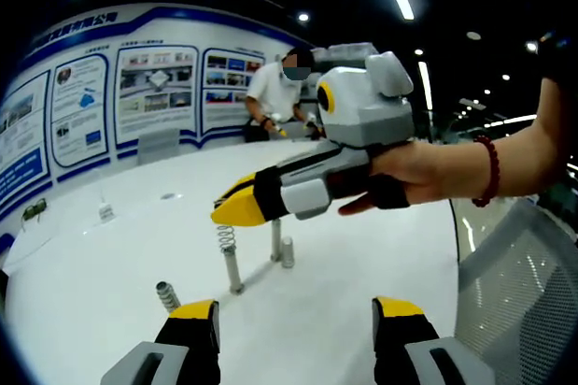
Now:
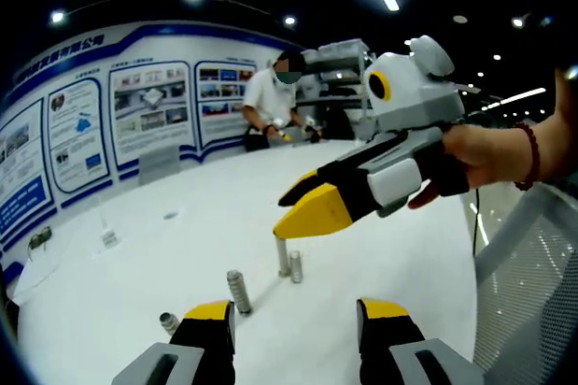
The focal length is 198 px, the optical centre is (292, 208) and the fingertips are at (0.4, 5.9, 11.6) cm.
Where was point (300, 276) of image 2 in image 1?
[292, 262]
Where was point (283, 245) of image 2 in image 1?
[278, 231]
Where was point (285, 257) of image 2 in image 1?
[278, 242]
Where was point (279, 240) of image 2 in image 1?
[274, 226]
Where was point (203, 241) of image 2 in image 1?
[198, 222]
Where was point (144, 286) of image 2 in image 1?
[138, 260]
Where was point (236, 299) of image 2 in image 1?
[229, 277]
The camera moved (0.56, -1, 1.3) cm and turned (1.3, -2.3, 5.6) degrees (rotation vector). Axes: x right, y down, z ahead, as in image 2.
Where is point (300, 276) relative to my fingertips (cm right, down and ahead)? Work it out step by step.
In image 1: (292, 262)
Lens distortion: too large to triangulate
Estimated depth: about 23.2 cm
Right of the camera: about 1.1 cm
Down from the camera: about 8.4 cm
From the fingertips = (right, down, depth) - fingertips = (1.1, 8.4, 23.2) - (0.4, 5.9, 11.6) = (0.7, 2.5, 11.6) cm
Would the fingertips close on that exact spot? no
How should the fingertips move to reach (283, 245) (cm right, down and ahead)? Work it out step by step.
In image 1: (278, 231)
Lens distortion: small
With the camera's turn undone = (278, 231) rotated by (-1.3, 2.3, -5.6) degrees = (288, 236)
Parallax in y = 236 - 245 = -9 px, too small to triangulate
Estimated depth: about 22.3 cm
Right of the camera = (x - centre x) * depth / focal length = (283 - 292) * 22.3 / 198 = -1.0 cm
Down from the camera = (y - centre y) * depth / focal length = (245 - 208) * 22.3 / 198 = 4.2 cm
From the fingertips = (right, down, depth) - fingertips = (-1.0, 4.2, 22.3) - (0.4, 5.9, 11.6) = (-1.4, -1.7, 10.7) cm
Would the fingertips close on that exact spot? no
